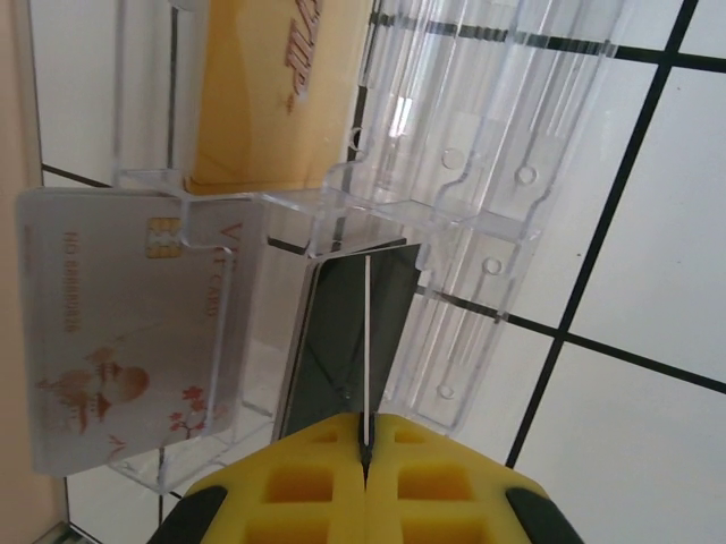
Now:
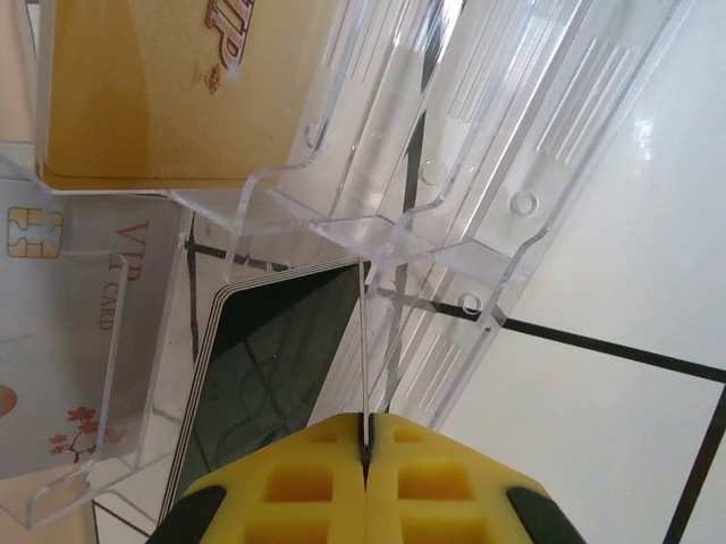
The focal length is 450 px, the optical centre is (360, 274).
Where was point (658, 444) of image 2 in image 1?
[510, 381]
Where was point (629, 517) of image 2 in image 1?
[488, 435]
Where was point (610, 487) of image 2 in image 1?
[477, 413]
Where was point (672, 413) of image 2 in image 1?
[520, 358]
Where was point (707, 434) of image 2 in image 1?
[541, 374]
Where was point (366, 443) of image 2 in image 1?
on the gripper
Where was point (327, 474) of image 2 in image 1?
on the gripper
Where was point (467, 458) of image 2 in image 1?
on the gripper
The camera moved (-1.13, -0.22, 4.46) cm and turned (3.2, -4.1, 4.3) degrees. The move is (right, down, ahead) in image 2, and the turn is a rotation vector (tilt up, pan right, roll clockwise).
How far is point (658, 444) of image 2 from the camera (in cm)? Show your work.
In image 1: (510, 381)
Lens distortion: small
Corrected for the turn = (510, 381) rotated by (-3.2, 4.1, -4.3) degrees = (558, 398)
Parallax in x = 558 - 658 = -100 px
Pixels from centre = 558 - 360 = 198 px
Depth = (focal length × move right - pixels from centre × move ahead) / parallax = (450 × (-1.13) - 198 × 4.46) / (-100) = (-508.5 - 883.08) / (-100) = -1391.58 / (-100) = 13.9 cm
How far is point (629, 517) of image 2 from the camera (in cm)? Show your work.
In image 1: (488, 435)
Lens distortion: small
Corrected for the turn = (488, 435) rotated by (-3.2, 4.1, -4.3) degrees = (540, 456)
Parallax in x = 540 - 629 = -89 px
Pixels from centre = 540 - 360 = 180 px
Depth = (focal length × move right - pixels from centre × move ahead) / parallax = (450 × (-1.13) - 180 × 4.46) / (-89) = (-508.5 - 802.8) / (-89) = -1311.3 / (-89) = 14.7 cm
